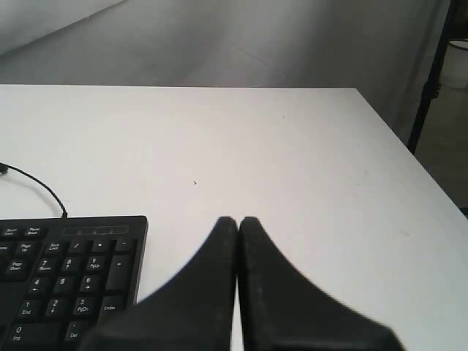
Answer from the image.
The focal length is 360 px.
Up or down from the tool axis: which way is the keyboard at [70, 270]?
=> The gripper should go down.
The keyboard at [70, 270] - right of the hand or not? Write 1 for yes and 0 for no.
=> 0
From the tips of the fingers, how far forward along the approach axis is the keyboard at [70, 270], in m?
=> 0.143 m or so.
